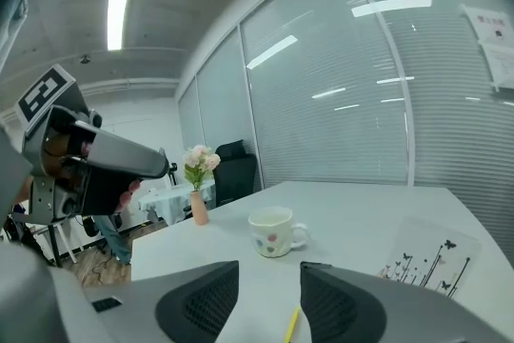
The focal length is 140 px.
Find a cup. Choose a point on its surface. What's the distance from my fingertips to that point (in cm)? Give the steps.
Where the fingertips would meet: pixel (258, 259), depth: about 10.7 cm
Cup: pixel (273, 231), depth: about 27.9 cm
Ahead = object depth - fingertip depth = 27.9 - 10.7 = 17.2 cm
Right of the fingertips: about 1.9 cm
Down from the fingertips: about 2.4 cm
Straight-line distance = sqrt(ahead^2 + right^2 + down^2) = sqrt(17.2^2 + 1.9^2 + 2.4^2) = 17.5 cm
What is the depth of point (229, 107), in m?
1.377
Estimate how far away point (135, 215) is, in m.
2.288
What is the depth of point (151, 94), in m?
2.277
